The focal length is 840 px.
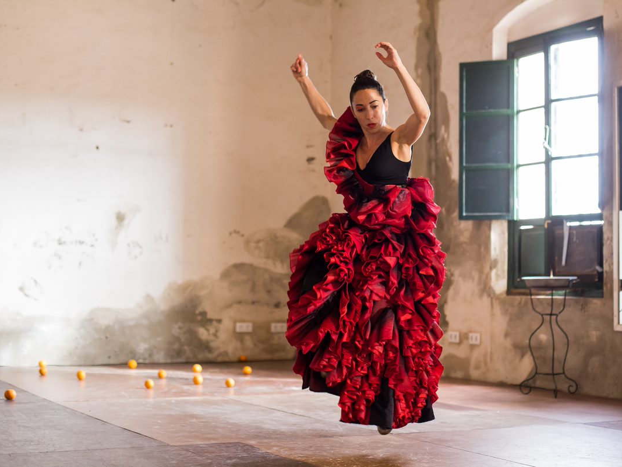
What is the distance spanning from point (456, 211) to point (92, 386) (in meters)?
3.41

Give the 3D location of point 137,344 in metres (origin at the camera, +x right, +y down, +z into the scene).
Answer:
(-1.68, 1.07, 8.07)

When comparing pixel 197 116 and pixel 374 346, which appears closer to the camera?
pixel 374 346

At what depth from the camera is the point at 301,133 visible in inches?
352

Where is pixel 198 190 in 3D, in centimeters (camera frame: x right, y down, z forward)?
(-113, -43, 845)

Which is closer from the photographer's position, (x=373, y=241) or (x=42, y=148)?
(x=373, y=241)

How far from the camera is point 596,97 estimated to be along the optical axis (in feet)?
21.2

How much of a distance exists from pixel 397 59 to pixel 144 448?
6.51 ft

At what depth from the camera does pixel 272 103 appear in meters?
8.83

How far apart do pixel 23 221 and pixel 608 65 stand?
5196 mm

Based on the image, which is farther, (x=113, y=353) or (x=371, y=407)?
(x=113, y=353)

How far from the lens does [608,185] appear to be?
20.1 feet

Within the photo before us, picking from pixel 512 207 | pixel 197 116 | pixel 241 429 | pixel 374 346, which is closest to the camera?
pixel 374 346

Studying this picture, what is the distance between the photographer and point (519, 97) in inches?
282

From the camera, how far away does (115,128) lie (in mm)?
8100

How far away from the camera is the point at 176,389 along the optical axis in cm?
607

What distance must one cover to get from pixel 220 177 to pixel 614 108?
404 cm

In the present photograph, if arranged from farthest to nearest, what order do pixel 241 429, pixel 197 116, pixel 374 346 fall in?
pixel 197 116 > pixel 241 429 > pixel 374 346

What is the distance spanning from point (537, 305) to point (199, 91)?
4.02 m

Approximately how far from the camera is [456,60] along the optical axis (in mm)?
7451

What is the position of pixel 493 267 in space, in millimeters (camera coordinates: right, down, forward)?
(1548, 287, 7065)

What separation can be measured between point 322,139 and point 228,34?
4.83ft

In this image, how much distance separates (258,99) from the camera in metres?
8.76
